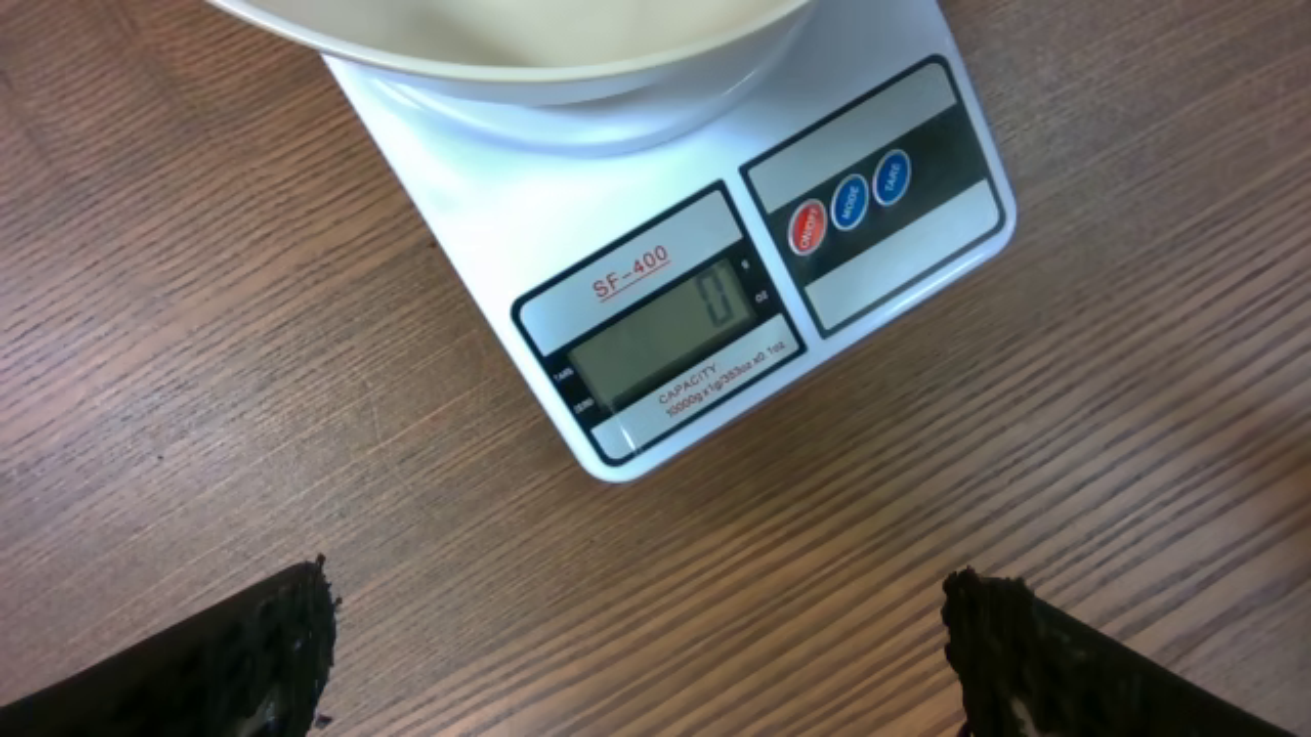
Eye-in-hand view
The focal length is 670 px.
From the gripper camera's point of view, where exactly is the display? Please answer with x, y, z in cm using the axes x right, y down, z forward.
(1.2, -1.7, 18.7)

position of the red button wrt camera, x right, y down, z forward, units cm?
(4.2, -4.0, 18.8)

